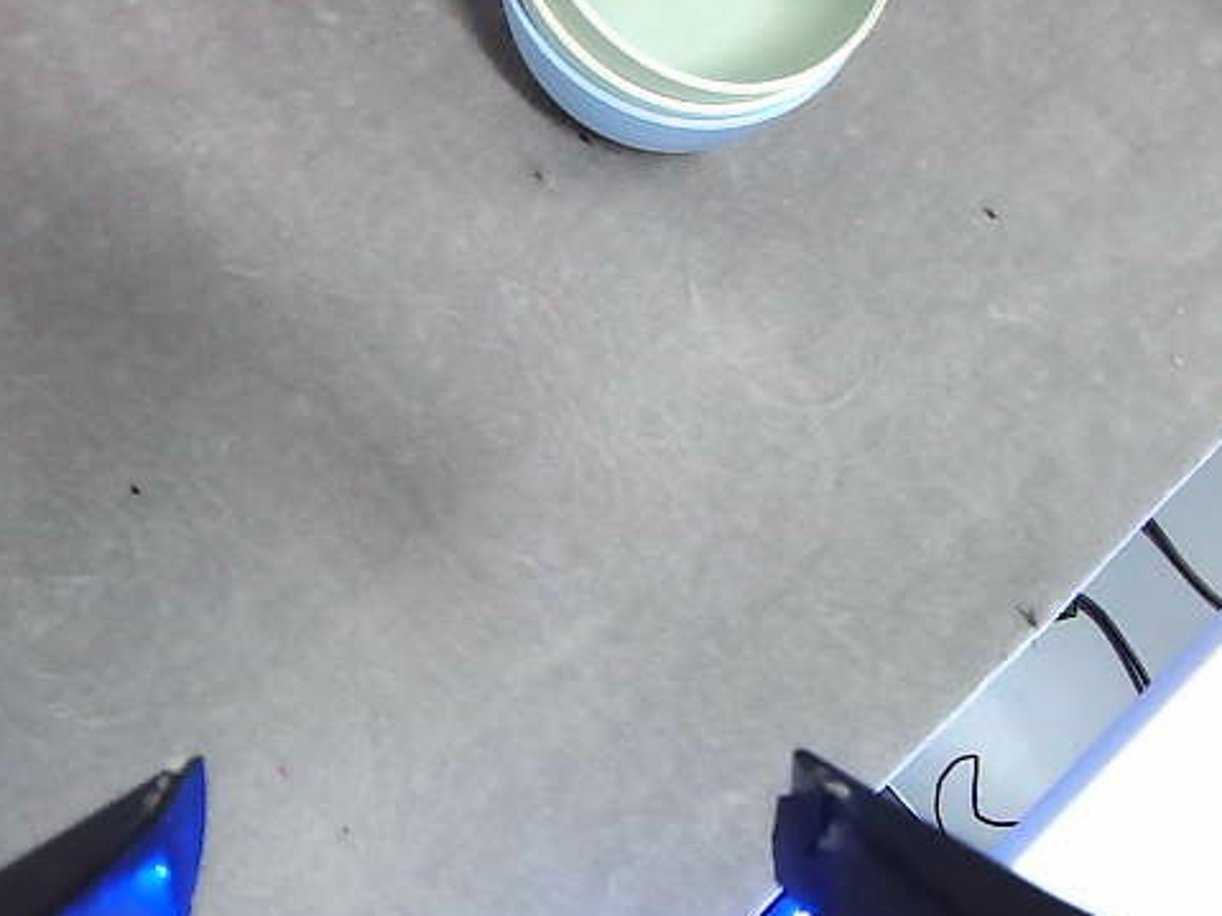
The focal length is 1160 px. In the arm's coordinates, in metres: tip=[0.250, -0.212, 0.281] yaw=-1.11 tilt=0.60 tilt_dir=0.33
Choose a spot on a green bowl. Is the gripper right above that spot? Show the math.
Green bowl: at (707, 24)
Where the gripper would land: (428, 827)
Error right in the picture ≈ 0.107 m
Error up in the picture ≈ 0.308 m
Picture right, in the arm's axes = (cos(yaw), sin(yaw)) = (cos(-1.11), sin(-1.11)) = (0.445, -0.896)
Picture up, in the arm's axes = (-sin(yaw), cos(yaw)) = (0.896, 0.445)
Move = error right × picture right + error up × picture up = 0.107 × (0.445, -0.896) + 0.308 × (0.896, 0.445) = (0.324, 0.041) m
Target = tip + move = (0.250, -0.212) + (0.324, 0.041) = (0.574, -0.171) m
Length of the move = √(0.324² + 0.041²) = 0.327 m
Lined up (within 0.02 m)? 0.327 ≥ 0.02, so no
